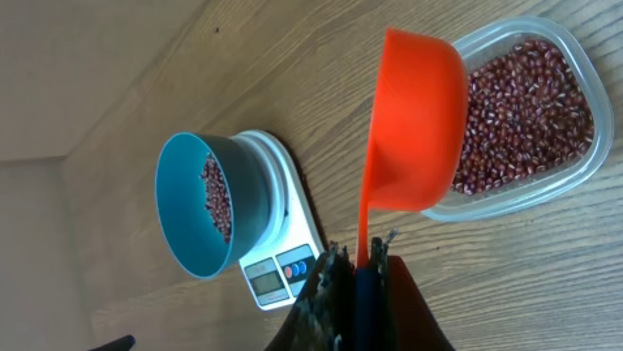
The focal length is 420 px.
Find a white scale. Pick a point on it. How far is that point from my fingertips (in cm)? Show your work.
Where the fingertips would meet: pixel (373, 277), depth ≈ 9.5 cm
White scale: pixel (278, 262), depth ≈ 51.5 cm
Forward = object depth - fingertip depth = 51.5 - 9.5 = 42.0 cm
Right of the fingertips ≈ -11.7 cm
Down from the fingertips ≈ 13.7 cm
Total distance = sqrt(forward^2 + right^2 + down^2) = sqrt(42.0^2 + (-11.7)^2 + 13.7^2) = 45.7 cm
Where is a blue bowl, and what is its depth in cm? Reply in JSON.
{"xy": [205, 255], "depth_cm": 51.2}
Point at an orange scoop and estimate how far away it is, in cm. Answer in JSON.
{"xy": [420, 106], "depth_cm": 11.3}
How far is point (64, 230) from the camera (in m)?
1.025
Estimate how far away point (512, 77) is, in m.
0.316
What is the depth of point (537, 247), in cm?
34.5
